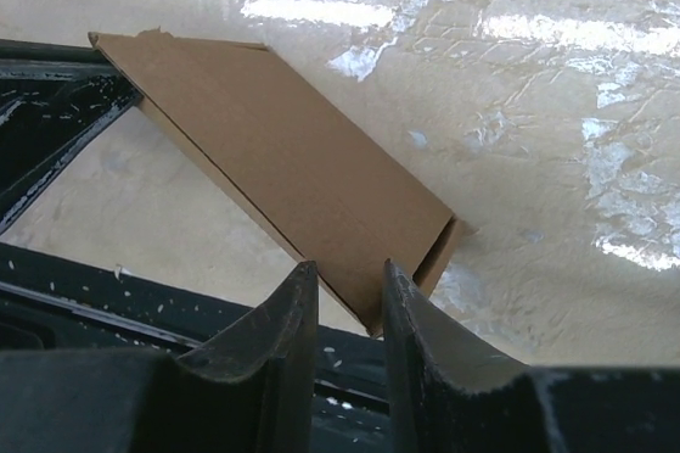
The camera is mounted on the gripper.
Tell me the sideways distance I'd have to cover to line up with the thin brown cardboard paper box at <290, 158>. [centimetres] Round it. Digits only. Positive means right.
Answer: -2
At what distance from the camera does the thin brown cardboard paper box at <290, 158> appear (centimetres)? Round it. Digits only.
Answer: 18
